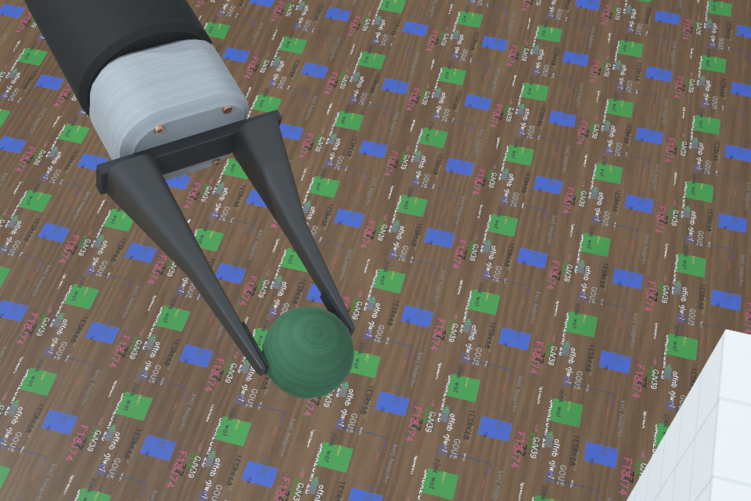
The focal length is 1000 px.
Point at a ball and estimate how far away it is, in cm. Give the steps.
Position in the image: (308, 352)
Opposite edges: (262, 352), (353, 352)
Span in pixels = 353 - 262 = 91 px
Actual span: about 3.8 cm
Distance = focal length * actual span / span in pixels = 1000 * 3.8 / 91 = 41.8 cm
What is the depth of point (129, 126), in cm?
44.8
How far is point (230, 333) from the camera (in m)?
0.433
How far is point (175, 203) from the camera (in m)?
0.447
